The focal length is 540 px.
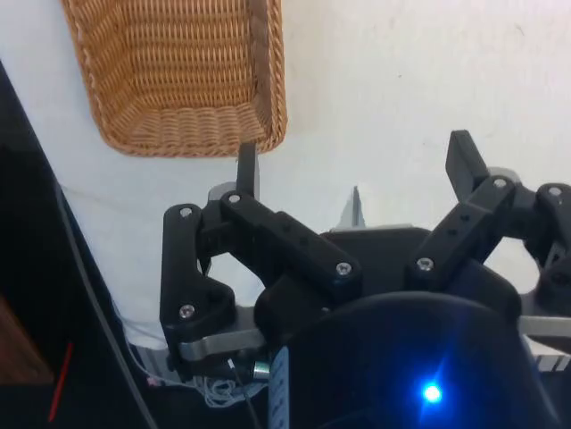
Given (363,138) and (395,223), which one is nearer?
(363,138)

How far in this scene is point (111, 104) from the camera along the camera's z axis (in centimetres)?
55.9

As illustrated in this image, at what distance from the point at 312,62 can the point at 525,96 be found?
0.801 feet

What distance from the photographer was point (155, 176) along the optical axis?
0.687 m

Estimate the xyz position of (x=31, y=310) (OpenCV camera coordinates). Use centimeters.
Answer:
(-52.9, 17.9, 113.2)

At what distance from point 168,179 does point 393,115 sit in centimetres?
28.9

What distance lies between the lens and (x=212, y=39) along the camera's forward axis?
1.784ft

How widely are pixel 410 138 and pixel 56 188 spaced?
1.539ft

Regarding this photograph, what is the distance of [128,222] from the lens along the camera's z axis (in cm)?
74.7

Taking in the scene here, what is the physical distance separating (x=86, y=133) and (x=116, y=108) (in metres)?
0.089

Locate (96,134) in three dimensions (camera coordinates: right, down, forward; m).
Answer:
(-0.222, -0.104, 0.638)

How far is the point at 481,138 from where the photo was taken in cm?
65.4

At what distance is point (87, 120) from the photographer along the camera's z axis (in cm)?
62.3

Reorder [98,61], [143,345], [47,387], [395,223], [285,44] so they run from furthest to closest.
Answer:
1. [47,387]
2. [143,345]
3. [395,223]
4. [285,44]
5. [98,61]

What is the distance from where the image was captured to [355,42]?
56.1cm

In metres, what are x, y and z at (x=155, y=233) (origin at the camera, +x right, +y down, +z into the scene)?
(-0.185, 0.014, 0.764)

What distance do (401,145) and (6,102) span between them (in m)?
0.782

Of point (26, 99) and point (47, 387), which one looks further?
point (47, 387)

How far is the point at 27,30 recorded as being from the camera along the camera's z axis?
54.4cm

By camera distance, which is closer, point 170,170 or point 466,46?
point 466,46

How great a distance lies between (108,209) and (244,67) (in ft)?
0.950

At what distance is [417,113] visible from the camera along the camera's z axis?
2.052ft

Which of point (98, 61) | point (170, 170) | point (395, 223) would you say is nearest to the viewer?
point (98, 61)
